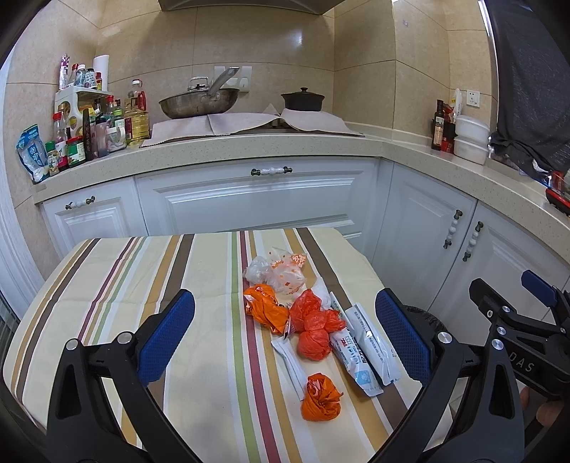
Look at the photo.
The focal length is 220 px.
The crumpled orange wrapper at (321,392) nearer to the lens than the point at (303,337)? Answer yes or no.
yes
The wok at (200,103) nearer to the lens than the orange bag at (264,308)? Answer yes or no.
no
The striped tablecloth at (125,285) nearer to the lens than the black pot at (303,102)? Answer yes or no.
yes
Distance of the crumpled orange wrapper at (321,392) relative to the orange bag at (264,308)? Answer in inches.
5.3 inches or so.
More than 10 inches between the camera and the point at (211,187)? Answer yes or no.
yes
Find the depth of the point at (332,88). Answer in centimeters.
107.0 centimeters or so.
